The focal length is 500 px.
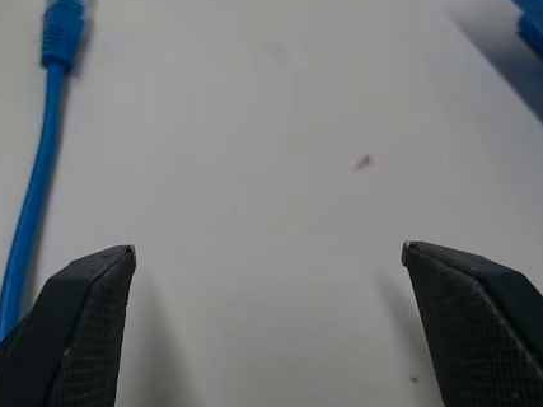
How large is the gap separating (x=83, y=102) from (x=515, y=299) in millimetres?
125

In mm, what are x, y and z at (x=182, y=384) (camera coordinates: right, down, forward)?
(-20, 41, 111)

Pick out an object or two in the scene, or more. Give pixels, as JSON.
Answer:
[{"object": "cable", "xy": [33, 191]}]

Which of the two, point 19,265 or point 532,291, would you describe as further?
point 19,265

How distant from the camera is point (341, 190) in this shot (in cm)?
14.9

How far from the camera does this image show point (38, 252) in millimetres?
119

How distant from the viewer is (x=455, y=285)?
0.085m

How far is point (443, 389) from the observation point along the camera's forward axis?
0.291ft

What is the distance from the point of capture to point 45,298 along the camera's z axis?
70mm

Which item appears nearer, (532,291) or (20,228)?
(532,291)

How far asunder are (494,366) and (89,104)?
126mm

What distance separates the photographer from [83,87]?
0.150m

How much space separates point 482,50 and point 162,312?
15.4 cm

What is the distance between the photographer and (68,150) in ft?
0.450

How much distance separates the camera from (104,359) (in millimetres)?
77

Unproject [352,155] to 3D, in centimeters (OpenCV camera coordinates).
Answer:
(2.5, -1.5, 15.8)

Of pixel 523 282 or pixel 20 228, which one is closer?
pixel 523 282
